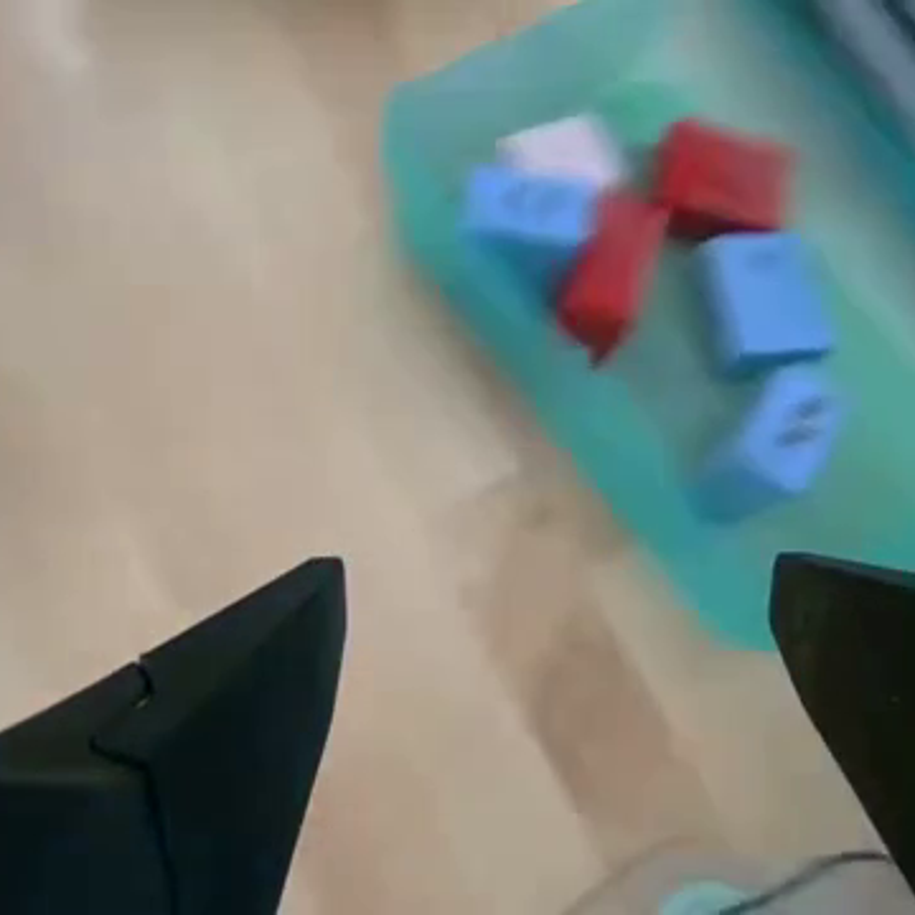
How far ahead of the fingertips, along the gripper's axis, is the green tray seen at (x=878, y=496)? Around 235 millimetres forward.
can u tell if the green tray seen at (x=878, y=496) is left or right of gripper Easy: right.
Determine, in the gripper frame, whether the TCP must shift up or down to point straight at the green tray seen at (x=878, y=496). It's down.
